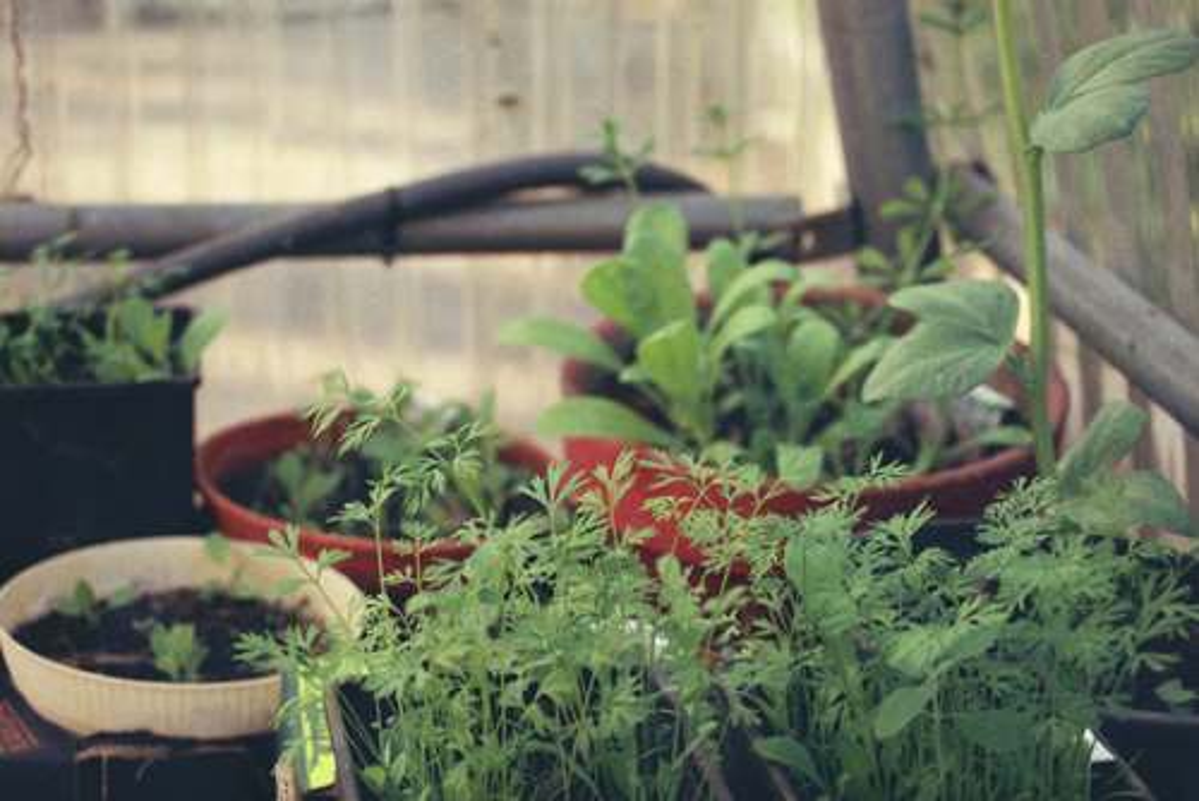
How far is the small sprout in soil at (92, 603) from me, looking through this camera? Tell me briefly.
About 3.6 feet.
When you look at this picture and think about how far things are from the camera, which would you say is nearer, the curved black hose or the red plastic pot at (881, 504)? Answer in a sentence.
It looks like the red plastic pot is nearer.
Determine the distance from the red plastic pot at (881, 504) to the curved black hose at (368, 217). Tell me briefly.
Around 1.6 feet, point to point.
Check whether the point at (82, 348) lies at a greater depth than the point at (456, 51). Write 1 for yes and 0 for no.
0
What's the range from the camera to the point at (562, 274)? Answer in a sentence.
The point at (562, 274) sits about 5.6 feet away.
